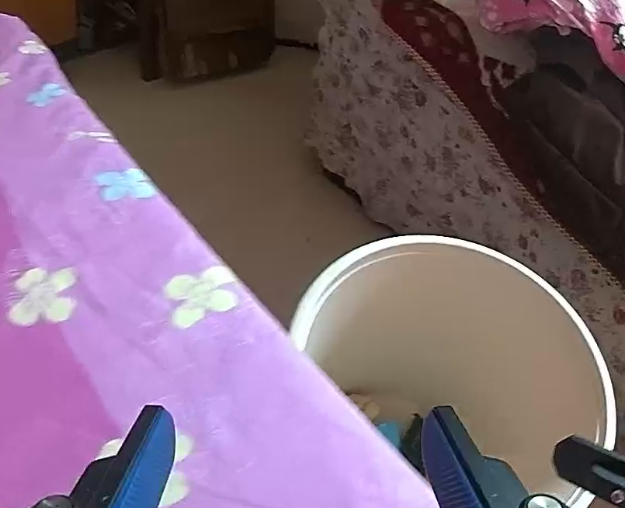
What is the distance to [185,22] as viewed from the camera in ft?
3.867

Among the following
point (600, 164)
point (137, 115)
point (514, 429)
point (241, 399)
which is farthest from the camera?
point (137, 115)

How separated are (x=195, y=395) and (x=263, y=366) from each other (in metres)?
0.033

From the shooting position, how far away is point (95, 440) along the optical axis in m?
0.168

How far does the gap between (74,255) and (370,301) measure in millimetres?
264

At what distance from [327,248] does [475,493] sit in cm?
82.9

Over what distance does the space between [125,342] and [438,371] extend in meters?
0.397

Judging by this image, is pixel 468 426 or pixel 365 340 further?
pixel 468 426

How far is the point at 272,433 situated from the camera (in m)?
0.184

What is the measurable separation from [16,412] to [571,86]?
1.990 ft

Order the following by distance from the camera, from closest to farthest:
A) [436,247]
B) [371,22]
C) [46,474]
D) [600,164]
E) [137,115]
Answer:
[46,474] < [436,247] < [600,164] < [371,22] < [137,115]

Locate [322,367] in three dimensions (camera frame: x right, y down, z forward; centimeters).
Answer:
(1.0, 10.7, 44.3)

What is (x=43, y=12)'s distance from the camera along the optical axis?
1069 millimetres

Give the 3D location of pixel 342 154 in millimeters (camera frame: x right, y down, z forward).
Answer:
(61, -204, 961)

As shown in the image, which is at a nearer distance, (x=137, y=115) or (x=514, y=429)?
(x=514, y=429)

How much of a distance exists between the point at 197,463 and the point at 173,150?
100.8 cm

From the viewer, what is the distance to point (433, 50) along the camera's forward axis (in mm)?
623

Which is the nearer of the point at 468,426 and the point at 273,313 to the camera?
the point at 468,426

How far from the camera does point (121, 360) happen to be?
0.196 metres

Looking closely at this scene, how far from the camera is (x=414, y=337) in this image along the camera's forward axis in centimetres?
48.5

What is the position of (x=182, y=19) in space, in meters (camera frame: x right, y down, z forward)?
(-0.348, -0.653, 1.170)

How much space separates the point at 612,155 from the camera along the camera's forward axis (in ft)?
1.574

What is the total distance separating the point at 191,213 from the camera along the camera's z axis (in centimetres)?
93.4
